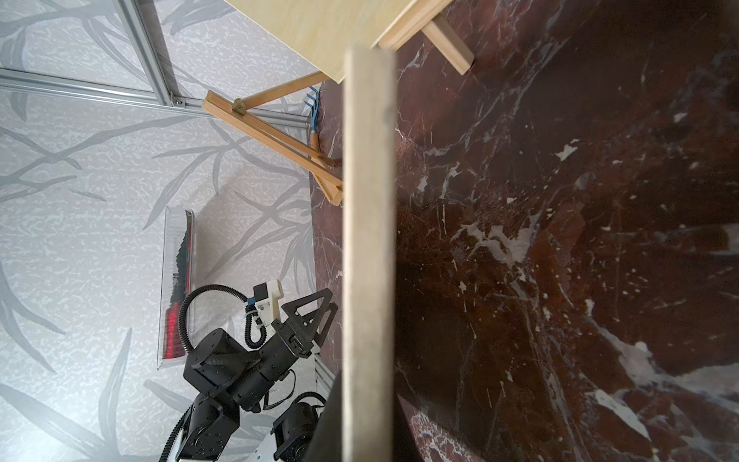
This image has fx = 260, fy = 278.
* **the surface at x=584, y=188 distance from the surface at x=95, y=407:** 98.9 centimetres.
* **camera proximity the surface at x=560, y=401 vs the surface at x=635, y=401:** The surface at x=635, y=401.
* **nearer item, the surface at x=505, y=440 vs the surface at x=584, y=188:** The surface at x=584, y=188.
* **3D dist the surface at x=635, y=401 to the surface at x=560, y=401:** 4.6 centimetres.
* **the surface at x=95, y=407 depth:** 61.5 centimetres.
